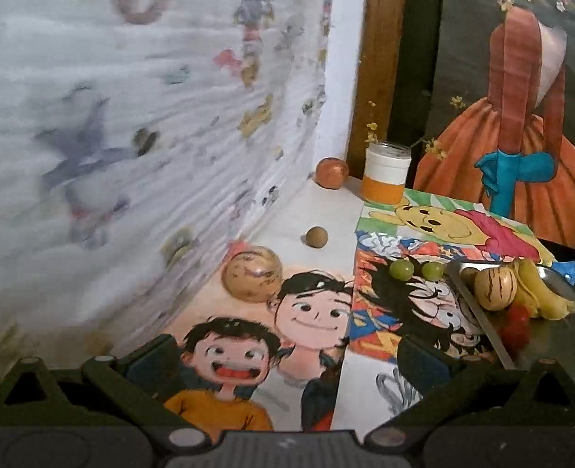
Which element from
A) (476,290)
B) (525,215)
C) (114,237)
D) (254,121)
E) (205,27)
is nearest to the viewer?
(114,237)

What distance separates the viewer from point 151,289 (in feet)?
0.601

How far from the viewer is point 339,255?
1.366 feet

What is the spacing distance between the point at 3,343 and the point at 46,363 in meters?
0.026

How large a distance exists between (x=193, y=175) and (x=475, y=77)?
0.832 meters

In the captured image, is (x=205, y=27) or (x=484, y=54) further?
(x=484, y=54)

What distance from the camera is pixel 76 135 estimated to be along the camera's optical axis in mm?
117

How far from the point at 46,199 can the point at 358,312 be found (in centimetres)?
27.1

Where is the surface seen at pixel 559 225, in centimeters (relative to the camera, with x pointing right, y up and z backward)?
(80.8, 3.8, -79.1)

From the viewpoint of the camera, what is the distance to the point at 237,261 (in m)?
0.296

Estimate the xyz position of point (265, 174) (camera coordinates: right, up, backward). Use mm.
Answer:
(-24, 66, -381)

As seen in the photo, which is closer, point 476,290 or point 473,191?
point 476,290

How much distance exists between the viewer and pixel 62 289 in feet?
0.402

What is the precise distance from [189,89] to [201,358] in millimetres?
183

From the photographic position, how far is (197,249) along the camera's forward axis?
23.7 centimetres

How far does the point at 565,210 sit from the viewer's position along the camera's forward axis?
767mm

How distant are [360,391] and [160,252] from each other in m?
0.161

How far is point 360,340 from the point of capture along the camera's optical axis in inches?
10.58

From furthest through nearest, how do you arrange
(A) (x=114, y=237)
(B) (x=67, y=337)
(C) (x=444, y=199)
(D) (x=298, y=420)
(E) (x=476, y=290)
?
1. (C) (x=444, y=199)
2. (E) (x=476, y=290)
3. (D) (x=298, y=420)
4. (A) (x=114, y=237)
5. (B) (x=67, y=337)

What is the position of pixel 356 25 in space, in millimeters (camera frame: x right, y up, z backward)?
(137, 415, -586)

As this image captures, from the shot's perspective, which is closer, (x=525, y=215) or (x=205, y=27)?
(x=205, y=27)

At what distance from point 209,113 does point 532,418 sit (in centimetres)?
22.1

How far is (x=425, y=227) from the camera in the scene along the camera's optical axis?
540 millimetres
